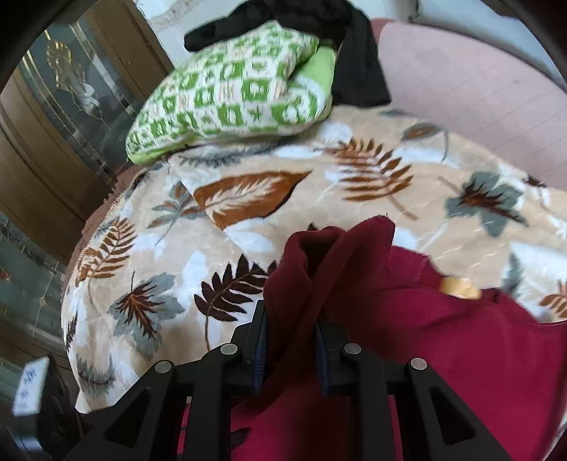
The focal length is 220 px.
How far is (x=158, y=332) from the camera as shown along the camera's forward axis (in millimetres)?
221

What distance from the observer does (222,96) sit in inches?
10.02

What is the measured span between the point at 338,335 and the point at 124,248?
397mm

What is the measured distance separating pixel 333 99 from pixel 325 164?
0.431 feet

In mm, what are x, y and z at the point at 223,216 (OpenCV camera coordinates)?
(-78, -45, 265)

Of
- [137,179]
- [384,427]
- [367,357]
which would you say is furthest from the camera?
[137,179]

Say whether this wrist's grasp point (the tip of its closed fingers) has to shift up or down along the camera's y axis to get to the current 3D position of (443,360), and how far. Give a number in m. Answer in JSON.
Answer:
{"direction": "down", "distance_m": 0.041}

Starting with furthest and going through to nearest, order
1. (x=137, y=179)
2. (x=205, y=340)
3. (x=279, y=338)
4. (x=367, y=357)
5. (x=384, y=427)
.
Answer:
(x=137, y=179) > (x=205, y=340) > (x=279, y=338) > (x=367, y=357) > (x=384, y=427)

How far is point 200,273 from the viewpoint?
0.25 meters

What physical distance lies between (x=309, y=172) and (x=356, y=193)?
0.241 ft

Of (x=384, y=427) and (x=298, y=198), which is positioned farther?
(x=298, y=198)

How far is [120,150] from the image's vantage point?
0.70 metres

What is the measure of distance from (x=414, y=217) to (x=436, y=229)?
0.089ft

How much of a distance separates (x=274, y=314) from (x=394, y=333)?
9.8cm

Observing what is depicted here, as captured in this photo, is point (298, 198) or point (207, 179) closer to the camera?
point (298, 198)

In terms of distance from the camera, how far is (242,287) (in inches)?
8.89

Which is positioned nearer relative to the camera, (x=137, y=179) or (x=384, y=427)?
(x=384, y=427)

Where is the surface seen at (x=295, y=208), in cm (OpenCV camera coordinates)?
(1.1, -5.1, 25.2)

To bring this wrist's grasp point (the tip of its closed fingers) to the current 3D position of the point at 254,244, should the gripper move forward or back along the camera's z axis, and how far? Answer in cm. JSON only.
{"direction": "forward", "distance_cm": 10.5}

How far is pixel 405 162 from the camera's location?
0.823ft

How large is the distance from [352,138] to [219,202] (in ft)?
0.73

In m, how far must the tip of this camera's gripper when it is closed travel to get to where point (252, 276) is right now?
0.11

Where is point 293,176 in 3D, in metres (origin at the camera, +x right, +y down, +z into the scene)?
(0.011, -0.099, 0.274)

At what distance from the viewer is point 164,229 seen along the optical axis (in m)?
0.32

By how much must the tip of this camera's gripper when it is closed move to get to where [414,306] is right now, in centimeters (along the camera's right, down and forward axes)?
(9.9, 0.6, 1.6)

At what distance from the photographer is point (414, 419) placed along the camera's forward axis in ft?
0.15

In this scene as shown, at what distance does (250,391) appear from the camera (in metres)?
0.07
